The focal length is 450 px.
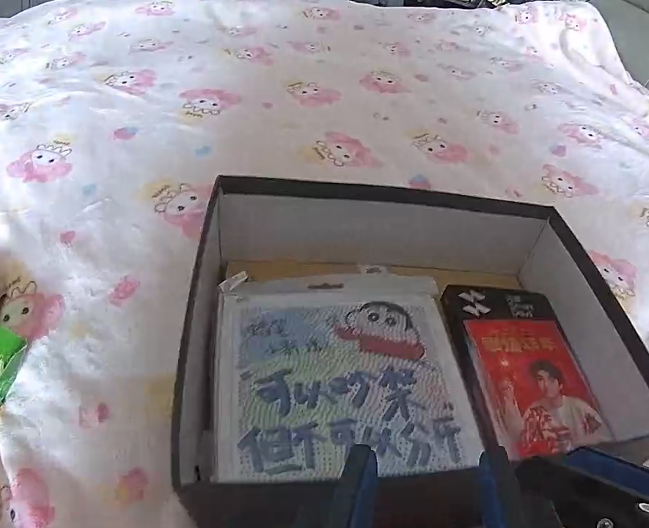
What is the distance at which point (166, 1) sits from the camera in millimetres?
868

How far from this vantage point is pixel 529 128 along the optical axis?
696mm

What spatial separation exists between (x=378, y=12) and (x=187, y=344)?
1.119 meters

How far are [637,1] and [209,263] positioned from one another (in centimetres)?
141.7

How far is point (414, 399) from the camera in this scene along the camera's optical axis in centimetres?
28.2

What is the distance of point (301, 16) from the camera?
92.4cm

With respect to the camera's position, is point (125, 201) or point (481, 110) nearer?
point (125, 201)

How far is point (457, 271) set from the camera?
41.8 cm

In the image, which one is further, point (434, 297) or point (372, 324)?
point (434, 297)

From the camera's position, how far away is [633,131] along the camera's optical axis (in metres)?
0.695

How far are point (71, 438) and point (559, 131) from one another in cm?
79.0

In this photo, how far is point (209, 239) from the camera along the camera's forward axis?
0.995 feet

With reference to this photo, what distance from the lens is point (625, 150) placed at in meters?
0.622

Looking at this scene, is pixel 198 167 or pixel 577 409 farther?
pixel 198 167

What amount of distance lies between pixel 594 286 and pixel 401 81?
0.578 meters

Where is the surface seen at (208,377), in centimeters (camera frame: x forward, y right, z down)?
(28.8, -7.9, 7.1)

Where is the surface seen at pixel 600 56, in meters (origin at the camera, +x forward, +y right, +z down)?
(0.932, 0.668, -0.582)

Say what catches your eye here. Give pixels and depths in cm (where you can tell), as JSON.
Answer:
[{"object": "red card pack", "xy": [537, 388], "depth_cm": 29.5}, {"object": "dark open box", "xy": [280, 516]}]
